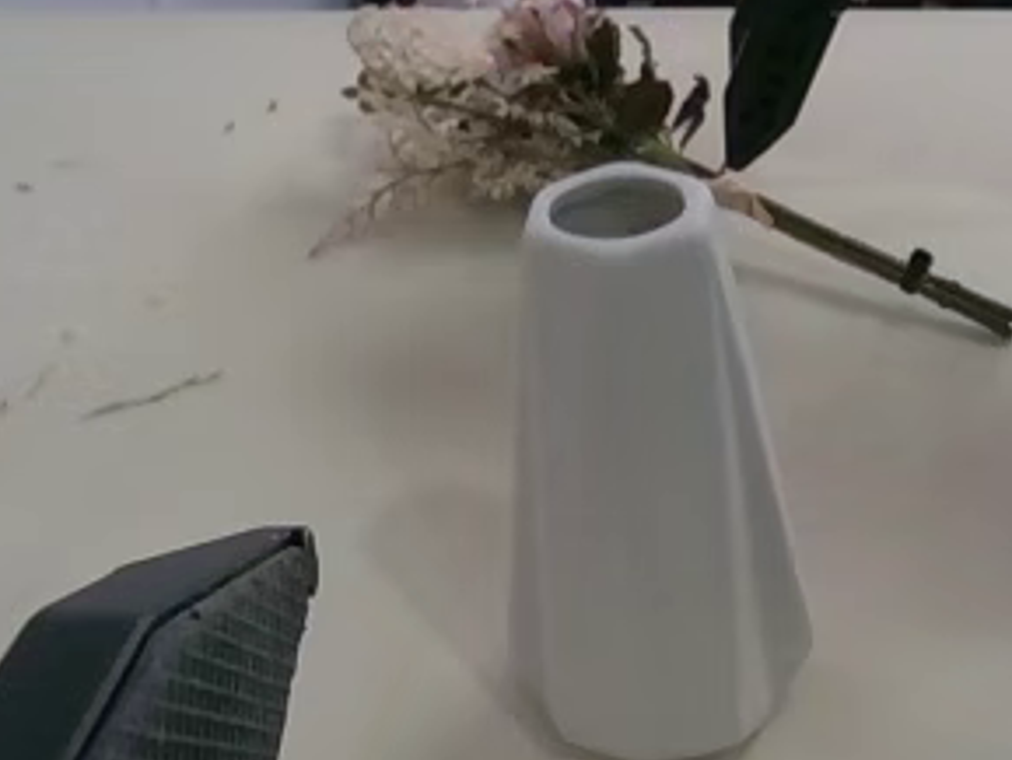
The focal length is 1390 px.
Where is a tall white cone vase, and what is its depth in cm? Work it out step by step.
Pixel: (656, 586)
Edge pixels: (560, 183), (686, 758)
Span in pixels = √((686 − 560)² + (758 − 183)²) = 589 px
Physical span ≈ 13.9 cm
Distance from the camera = focal length × physical span ÷ span in pixels = 1390 × 13.9 ÷ 589 = 32.8 cm
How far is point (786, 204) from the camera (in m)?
0.561
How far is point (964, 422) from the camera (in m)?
0.445
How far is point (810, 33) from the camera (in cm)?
47.1
